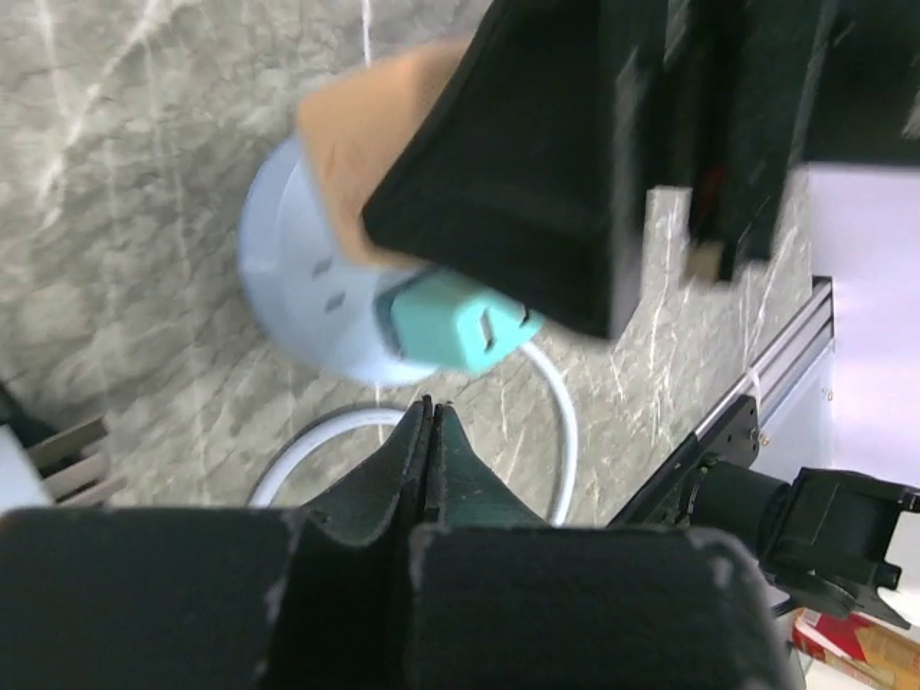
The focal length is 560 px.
1. In this photo, with respect to the round pale-blue socket, does the teal plug appear left or right?
Right
2. Is it true that advancing the gripper 80 millimeters would make its fingertips undershoot the teal plug?
No
